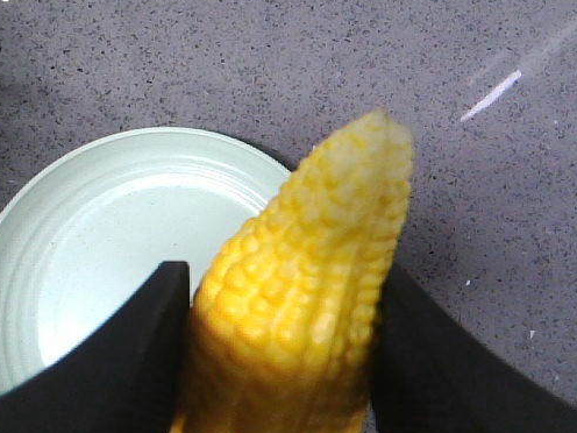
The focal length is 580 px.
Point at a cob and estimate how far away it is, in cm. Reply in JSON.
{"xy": [283, 326], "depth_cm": 9.4}
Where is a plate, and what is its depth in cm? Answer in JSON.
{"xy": [140, 198], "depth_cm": 32.9}
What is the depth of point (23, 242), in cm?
31.1
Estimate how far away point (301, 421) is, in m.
0.098
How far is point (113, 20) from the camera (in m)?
0.366
